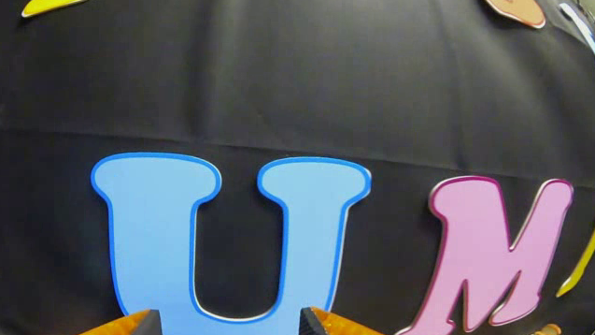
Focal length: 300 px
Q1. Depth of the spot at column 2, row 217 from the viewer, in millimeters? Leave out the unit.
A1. 269

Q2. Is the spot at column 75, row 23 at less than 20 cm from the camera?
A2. nope

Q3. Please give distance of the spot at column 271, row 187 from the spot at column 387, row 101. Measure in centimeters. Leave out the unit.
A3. 18.8

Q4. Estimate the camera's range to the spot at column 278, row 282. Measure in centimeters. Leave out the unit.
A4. 32.9

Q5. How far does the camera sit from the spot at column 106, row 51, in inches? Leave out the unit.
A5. 12.4

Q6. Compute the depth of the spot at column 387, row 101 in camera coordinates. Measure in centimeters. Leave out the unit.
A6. 35.7

